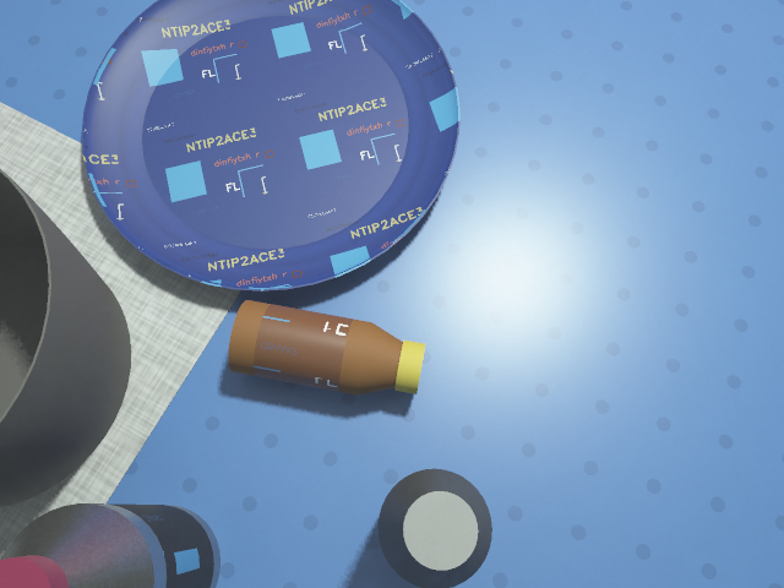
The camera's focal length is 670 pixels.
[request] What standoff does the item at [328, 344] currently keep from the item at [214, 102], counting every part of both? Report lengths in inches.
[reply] 0.3 in
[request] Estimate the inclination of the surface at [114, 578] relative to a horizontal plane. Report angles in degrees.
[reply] 57°
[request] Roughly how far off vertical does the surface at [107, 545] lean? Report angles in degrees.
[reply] 33°
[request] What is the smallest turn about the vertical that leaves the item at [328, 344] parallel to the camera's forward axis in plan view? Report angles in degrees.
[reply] 79°
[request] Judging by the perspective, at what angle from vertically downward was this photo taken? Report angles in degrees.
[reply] 18°
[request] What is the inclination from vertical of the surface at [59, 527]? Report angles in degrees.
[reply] 33°
